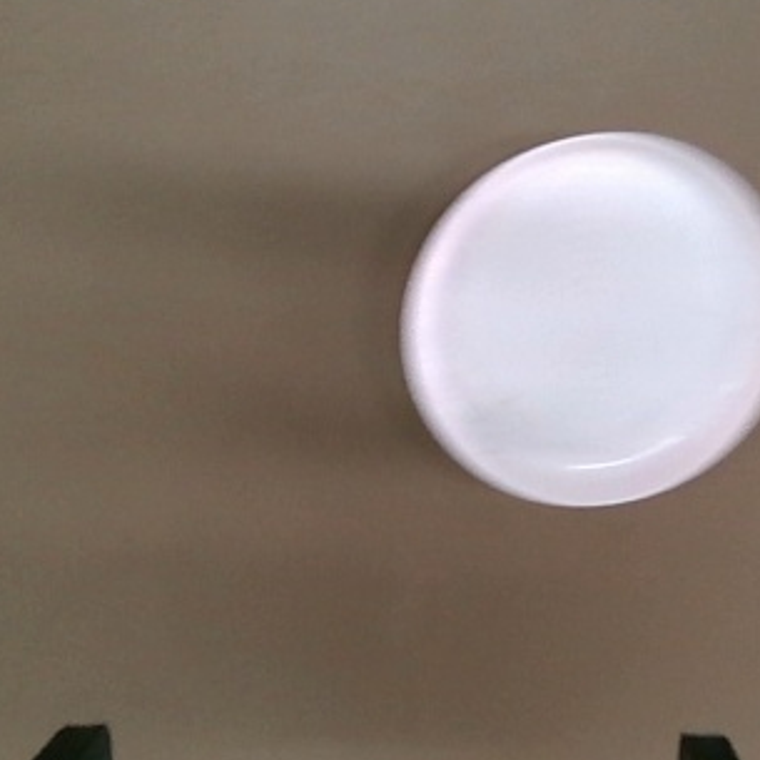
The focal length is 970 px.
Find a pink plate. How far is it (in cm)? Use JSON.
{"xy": [599, 320], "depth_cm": 48.4}
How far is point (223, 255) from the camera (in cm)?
45.8
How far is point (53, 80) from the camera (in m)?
0.43
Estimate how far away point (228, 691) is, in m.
0.54
